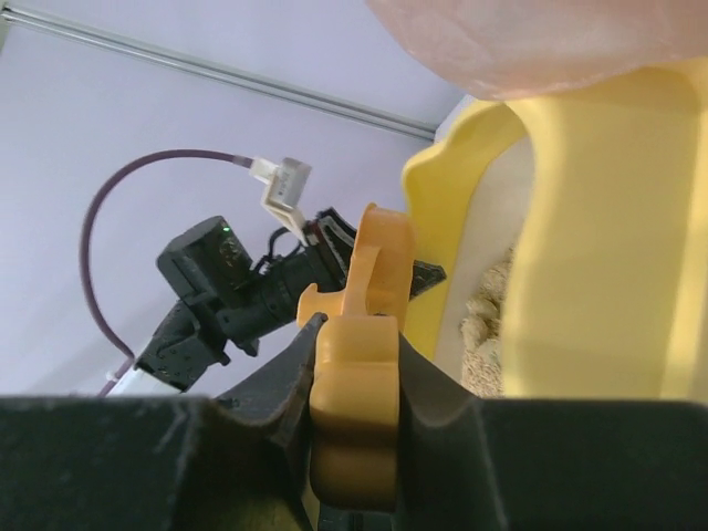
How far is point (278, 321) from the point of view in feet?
1.31

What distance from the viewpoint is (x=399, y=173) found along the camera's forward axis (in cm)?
100.6

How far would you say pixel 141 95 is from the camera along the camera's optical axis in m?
0.91

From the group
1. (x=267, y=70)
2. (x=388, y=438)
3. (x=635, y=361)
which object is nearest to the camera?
(x=388, y=438)

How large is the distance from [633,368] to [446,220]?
269 mm

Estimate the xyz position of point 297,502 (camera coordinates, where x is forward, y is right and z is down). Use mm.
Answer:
(71, -10, 39)

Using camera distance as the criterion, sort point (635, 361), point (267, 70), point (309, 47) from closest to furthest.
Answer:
1. point (635, 361)
2. point (309, 47)
3. point (267, 70)

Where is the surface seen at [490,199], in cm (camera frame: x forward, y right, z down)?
(44.1, 13.8, -7.1)

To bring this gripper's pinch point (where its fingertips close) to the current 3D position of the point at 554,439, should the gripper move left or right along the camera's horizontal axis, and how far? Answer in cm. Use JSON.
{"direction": "right", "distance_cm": 1.7}

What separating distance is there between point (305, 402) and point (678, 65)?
225 mm

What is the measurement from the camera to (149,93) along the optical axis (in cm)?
91.4

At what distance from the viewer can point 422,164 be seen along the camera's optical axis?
38.7 centimetres

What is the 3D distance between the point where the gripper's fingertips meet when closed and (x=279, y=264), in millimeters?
256

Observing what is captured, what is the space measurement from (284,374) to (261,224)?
873 millimetres

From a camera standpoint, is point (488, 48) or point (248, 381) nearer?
point (248, 381)

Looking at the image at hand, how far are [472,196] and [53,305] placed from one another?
0.83 meters

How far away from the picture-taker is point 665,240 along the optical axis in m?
0.18

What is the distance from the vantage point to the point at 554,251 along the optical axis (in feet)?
0.59

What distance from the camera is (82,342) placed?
84.3cm

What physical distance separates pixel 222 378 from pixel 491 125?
0.76 meters

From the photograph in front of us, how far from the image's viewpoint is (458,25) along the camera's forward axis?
0.17 meters

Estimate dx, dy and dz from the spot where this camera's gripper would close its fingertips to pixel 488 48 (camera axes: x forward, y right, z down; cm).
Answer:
(2.6, 5.6, -10.8)

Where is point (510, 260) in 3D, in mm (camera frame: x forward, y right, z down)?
(417, 150, -8)

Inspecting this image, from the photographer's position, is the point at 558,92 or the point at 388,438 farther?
the point at 558,92

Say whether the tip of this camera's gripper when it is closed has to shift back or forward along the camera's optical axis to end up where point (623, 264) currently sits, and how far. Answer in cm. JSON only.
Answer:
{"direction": "forward", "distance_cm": 2.9}

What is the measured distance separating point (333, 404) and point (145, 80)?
3.402 ft

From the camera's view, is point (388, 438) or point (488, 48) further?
point (488, 48)
